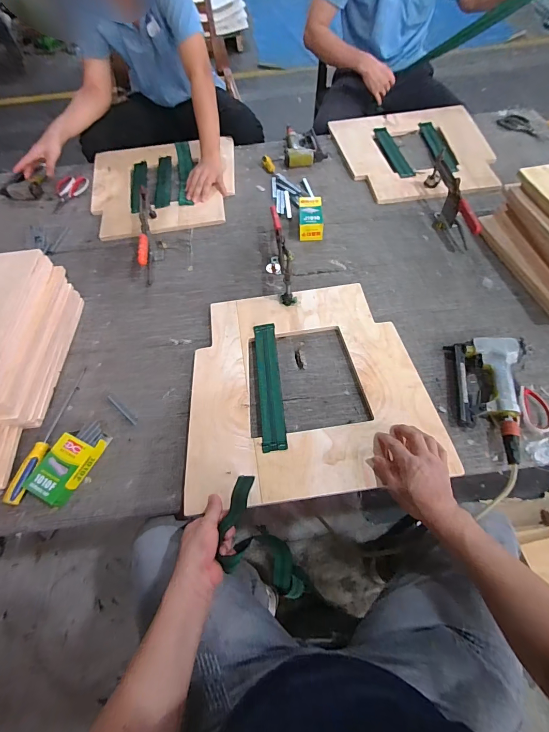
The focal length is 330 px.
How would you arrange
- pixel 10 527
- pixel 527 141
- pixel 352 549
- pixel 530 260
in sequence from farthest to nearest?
pixel 527 141 > pixel 352 549 > pixel 530 260 > pixel 10 527

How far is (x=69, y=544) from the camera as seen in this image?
1.022m

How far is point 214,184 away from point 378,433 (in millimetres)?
891

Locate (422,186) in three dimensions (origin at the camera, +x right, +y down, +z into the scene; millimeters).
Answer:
(440, -531, 991)

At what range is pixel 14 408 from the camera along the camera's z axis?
24.12 inches

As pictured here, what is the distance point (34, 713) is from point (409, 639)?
1049mm

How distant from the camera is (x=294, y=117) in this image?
2253 mm

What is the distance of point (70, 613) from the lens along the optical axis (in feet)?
3.129

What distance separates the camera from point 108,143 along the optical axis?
1.234 m

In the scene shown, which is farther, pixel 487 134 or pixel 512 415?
pixel 487 134

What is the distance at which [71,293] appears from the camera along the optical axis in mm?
790

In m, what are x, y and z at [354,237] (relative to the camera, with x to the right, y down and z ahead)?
(0.219, -0.354, 0.915)

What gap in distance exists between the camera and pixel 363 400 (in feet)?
2.220

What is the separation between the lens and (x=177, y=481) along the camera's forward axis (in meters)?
0.622

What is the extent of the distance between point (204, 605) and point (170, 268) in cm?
75.7

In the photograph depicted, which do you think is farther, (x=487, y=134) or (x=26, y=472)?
(x=487, y=134)

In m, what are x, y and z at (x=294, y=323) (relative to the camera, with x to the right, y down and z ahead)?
(0.046, -0.097, 0.770)

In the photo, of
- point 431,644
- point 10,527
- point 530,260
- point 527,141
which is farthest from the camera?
point 527,141

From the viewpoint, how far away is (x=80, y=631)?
942 millimetres

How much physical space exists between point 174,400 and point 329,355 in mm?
346

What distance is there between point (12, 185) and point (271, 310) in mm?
993

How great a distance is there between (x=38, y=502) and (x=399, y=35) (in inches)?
72.33
